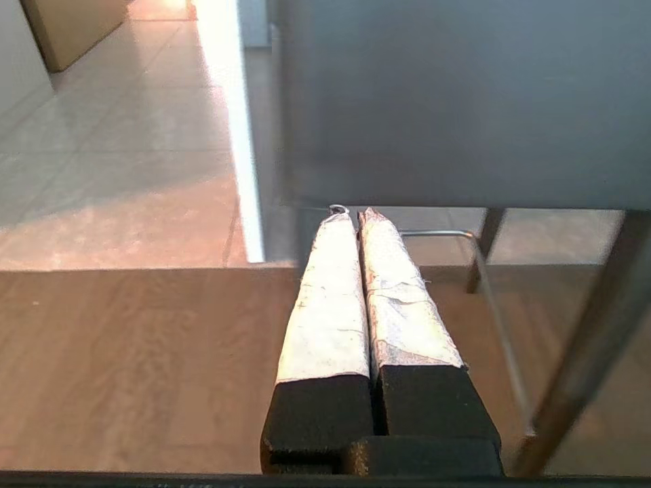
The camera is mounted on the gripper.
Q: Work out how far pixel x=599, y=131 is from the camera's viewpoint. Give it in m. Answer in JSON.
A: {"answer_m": 0.34}
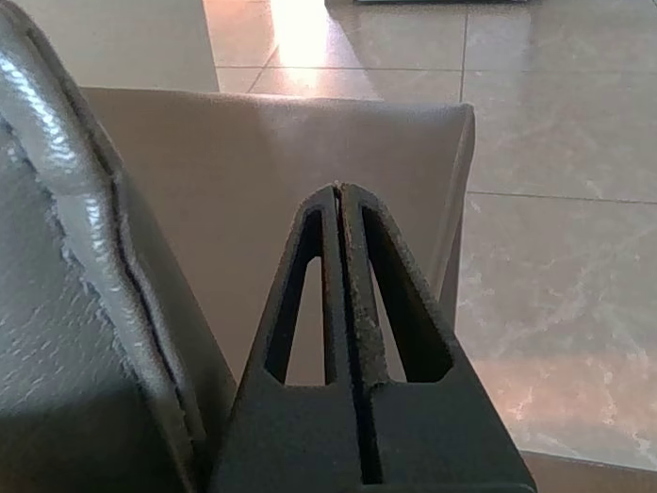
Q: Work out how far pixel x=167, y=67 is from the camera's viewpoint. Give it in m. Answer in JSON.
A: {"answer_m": 1.02}
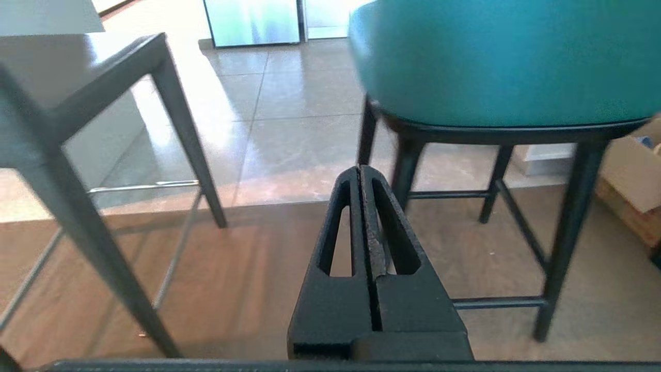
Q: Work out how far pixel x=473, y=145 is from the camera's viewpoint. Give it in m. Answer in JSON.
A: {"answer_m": 1.31}
